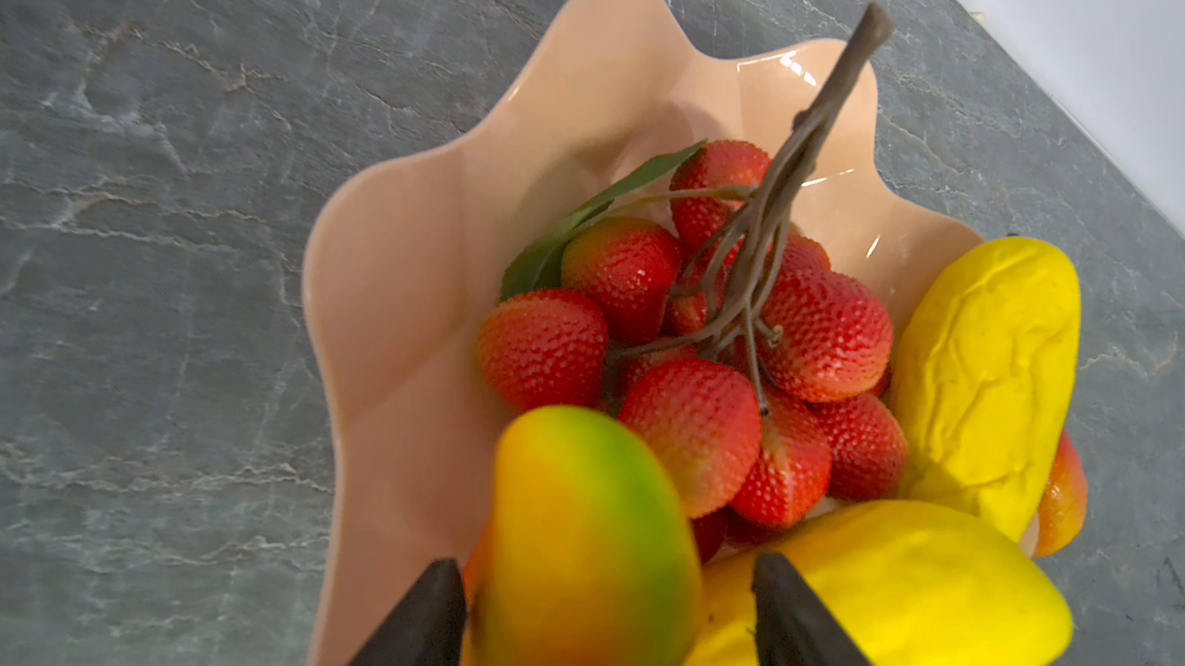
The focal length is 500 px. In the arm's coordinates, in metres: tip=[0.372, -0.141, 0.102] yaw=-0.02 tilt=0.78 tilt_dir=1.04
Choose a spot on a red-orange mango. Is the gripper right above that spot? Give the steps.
Red-orange mango: at (580, 575)
Where the gripper would land: (593, 593)
Gap right in the image ≈ -0.010 m
Gap up in the image ≈ 0.008 m
Image right, in the arm's axes = (cos(yaw), sin(yaw)) = (cos(-0.02), sin(-0.02)) = (1.000, -0.020)
Image up, in the arm's axes = (-sin(yaw), cos(yaw)) = (0.020, 1.000)
Move = gap right × image right + gap up × image up = -0.010 × (1.000, -0.020) + 0.008 × (0.020, 1.000) = (-0.010, 0.008) m
New position = tip + move = (0.372, -0.141) + (-0.010, 0.008) = (0.362, -0.133) m
Distance to move = √((-0.010)² + 0.008²) = 0.013 m
Lined up (within 0.02 m)? 0.013 < 0.02, so yes
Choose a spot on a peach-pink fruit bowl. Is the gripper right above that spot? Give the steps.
Peach-pink fruit bowl: at (401, 296)
Where the gripper would land: (593, 593)
Gap right in the image ≈ -0.033 m
Gap up in the image ≈ 0.057 m
Image right, in the arm's axes = (cos(yaw), sin(yaw)) = (cos(-0.02), sin(-0.02)) = (1.000, -0.020)
Image up, in the arm's axes = (-sin(yaw), cos(yaw)) = (0.020, 1.000)
Move = gap right × image right + gap up × image up = -0.033 × (1.000, -0.020) + 0.057 × (0.020, 1.000) = (-0.032, 0.058) m
New position = tip + move = (0.372, -0.141) + (-0.032, 0.058) = (0.340, -0.083) m
Distance to move = √((-0.032)² + 0.058²) = 0.066 m
Lined up (within 0.02 m)? 0.066 ≥ 0.02, so no
